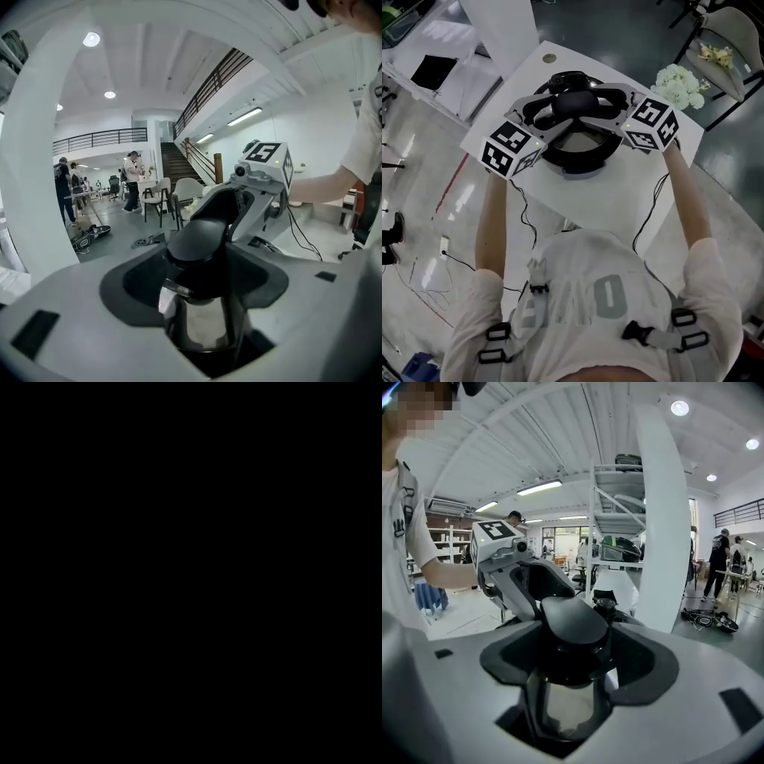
(1) What is the depth value of the surface at (609,572)?
Solution: About 253 cm
(2) The surface at (555,486) to the white pillar seen at (662,517), how far?
Solution: About 238 cm
(3) Camera-to-white pillar seen at (662,517) range?
Solution: About 53 cm
(4) please estimate depth for the surface at (555,486)
Solution: About 207 cm
(5) Under 100 cm from the camera, the surface at (578,595)?
Solution: No
(6) the depth at the surface at (559,564)?
Solution: About 509 cm
(7) If I'm looking through this camera, how far away is the surface at (648,474)?
Solution: About 56 cm
